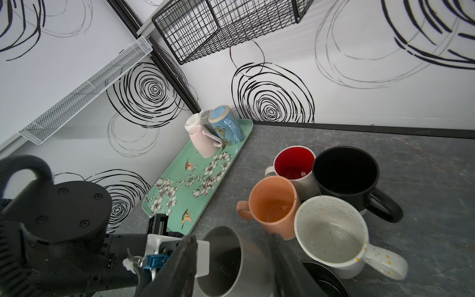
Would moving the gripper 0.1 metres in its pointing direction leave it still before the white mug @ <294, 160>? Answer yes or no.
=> Yes
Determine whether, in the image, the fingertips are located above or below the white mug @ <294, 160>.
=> Below
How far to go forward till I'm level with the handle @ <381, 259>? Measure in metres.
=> 0.053
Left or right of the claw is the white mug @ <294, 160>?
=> right
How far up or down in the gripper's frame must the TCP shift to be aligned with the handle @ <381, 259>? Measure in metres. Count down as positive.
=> +0.107
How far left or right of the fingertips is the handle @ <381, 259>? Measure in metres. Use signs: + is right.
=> +0.175
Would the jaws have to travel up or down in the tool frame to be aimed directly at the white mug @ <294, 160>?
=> down
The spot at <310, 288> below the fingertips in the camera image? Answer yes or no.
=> Yes
